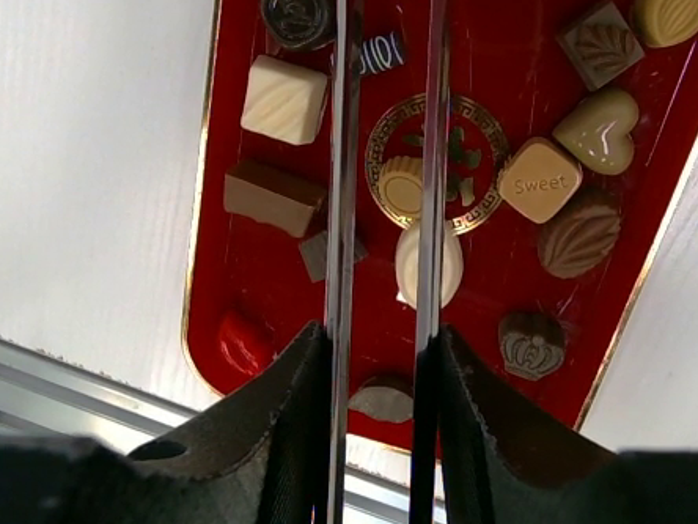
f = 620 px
Which is nearer to the camera, would you say: point x=461, y=372 or point x=299, y=145? Tell me briefly. point x=461, y=372
What's the difference between how far point x=65, y=142 is and how far point x=266, y=57 is from the camera in millimeters? Roughly is fine. Tell me briefly. 41 mm.
Could you estimate how far point x=447, y=296 is from the camera in millimeters? Roughly is fine. Tell me briefly. Depth: 236 mm.
Along the viewing direction, how far away is point x=522, y=346 in millimeters? Roughly is fine. Tell me briefly. Maybe 232 mm.
Looking at this photo, what's the depth of point x=499, y=334 in millimeters? Roughly is fine. Tell me briefly. 240 mm.
